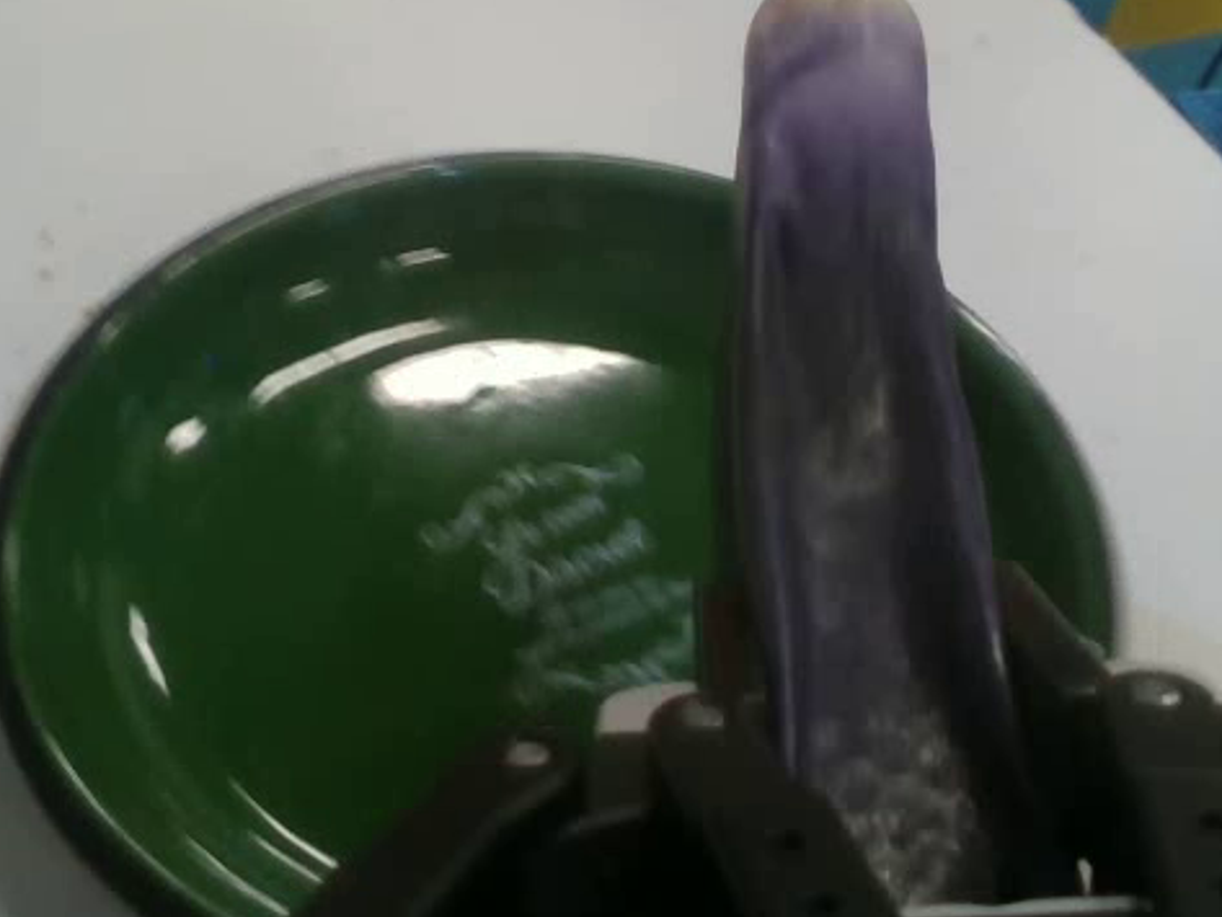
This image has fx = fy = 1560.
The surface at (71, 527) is 22 mm above the tabletop.
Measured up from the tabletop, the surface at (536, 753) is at 153 mm.
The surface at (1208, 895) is 180 mm above the tabletop.
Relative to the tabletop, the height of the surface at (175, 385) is 17 mm.
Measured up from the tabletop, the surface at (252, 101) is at 0 mm.
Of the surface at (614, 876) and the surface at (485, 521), the surface at (485, 521) is lower.
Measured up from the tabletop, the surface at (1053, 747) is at 144 mm.
